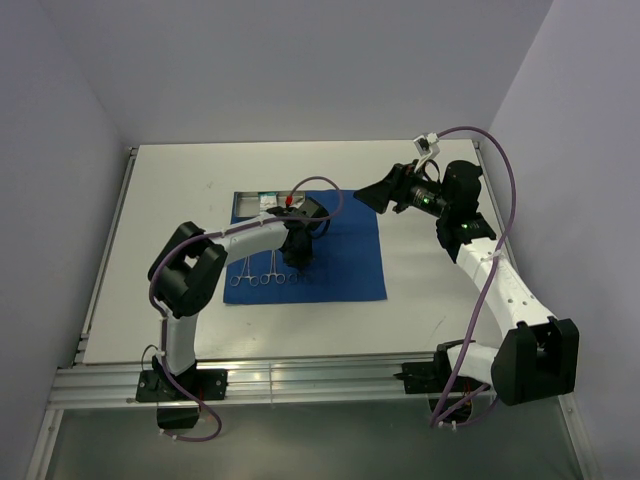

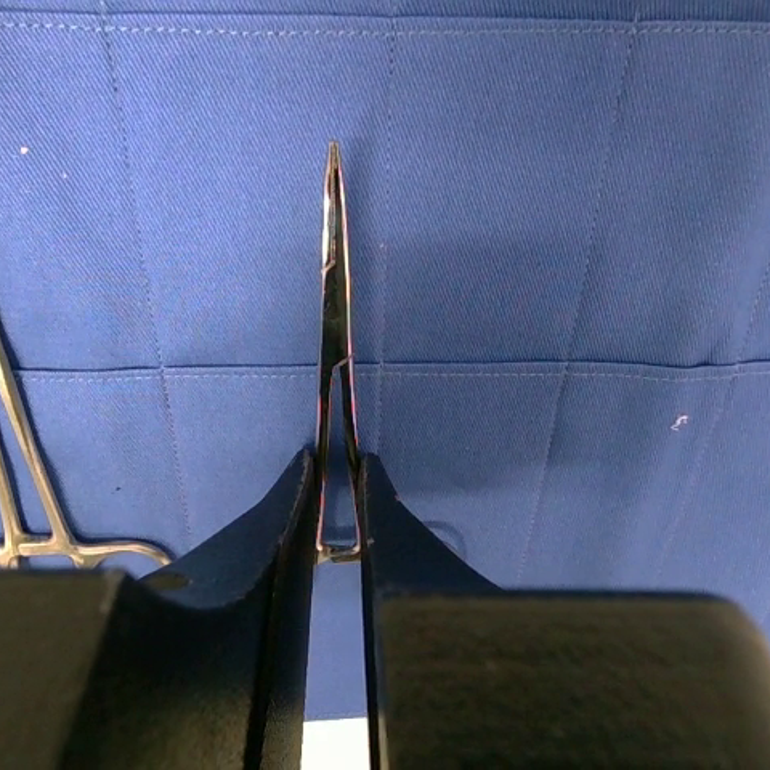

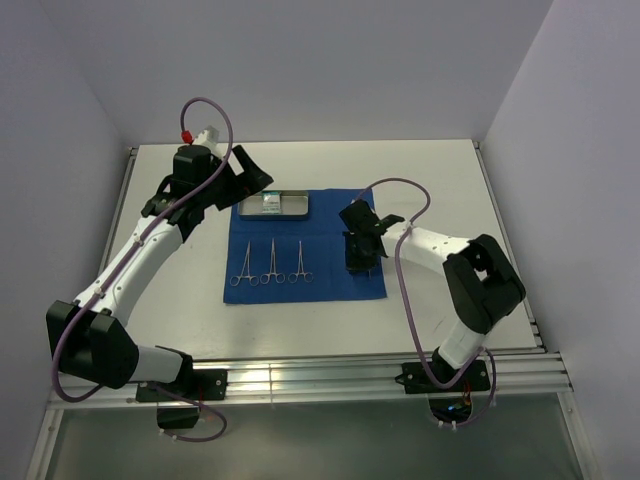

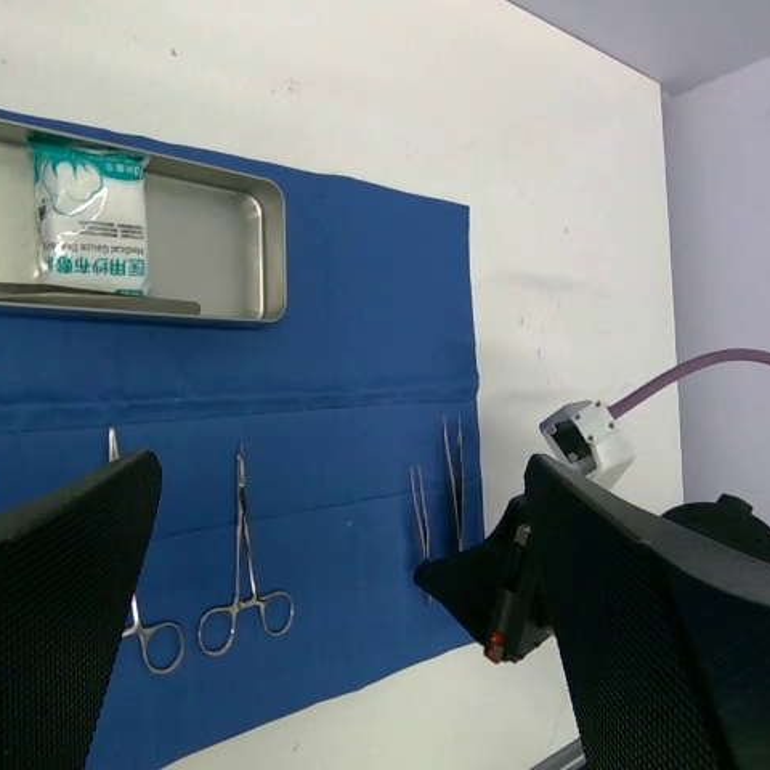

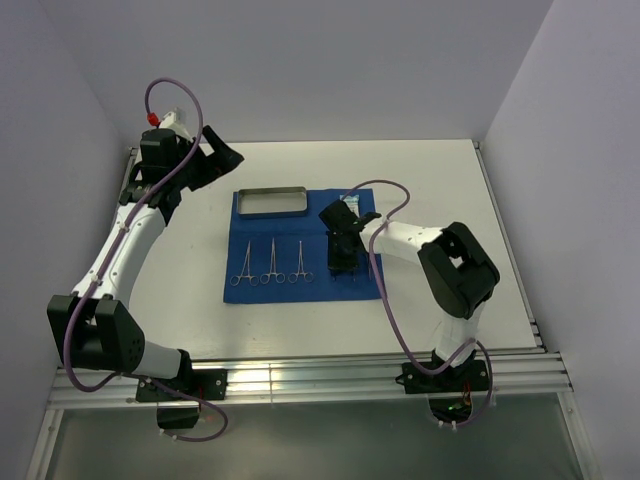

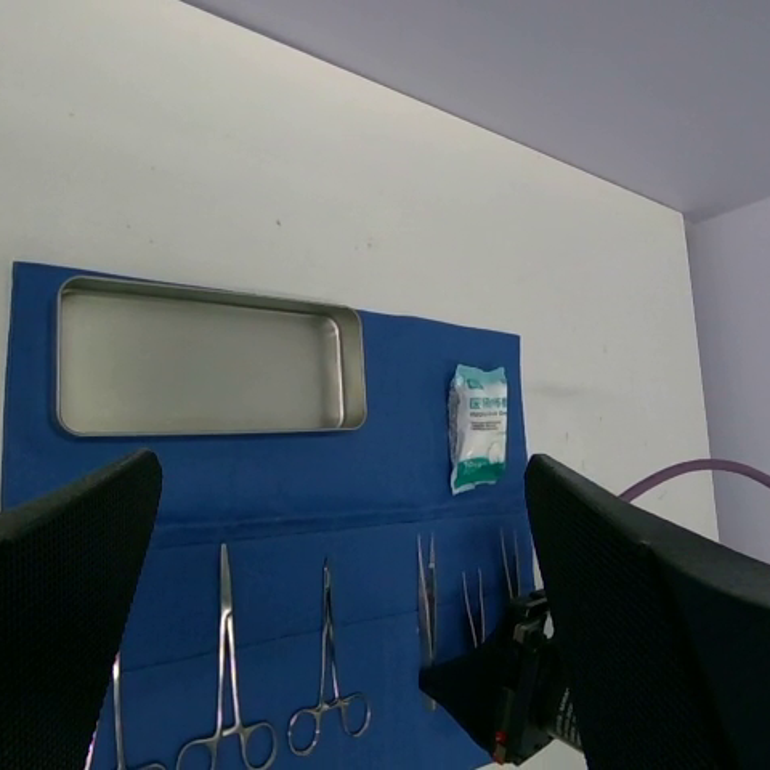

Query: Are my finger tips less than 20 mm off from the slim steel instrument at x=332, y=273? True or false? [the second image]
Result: False
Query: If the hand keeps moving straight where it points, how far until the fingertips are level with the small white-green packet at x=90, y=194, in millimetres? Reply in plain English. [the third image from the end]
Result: The small white-green packet at x=90, y=194: 194 mm.
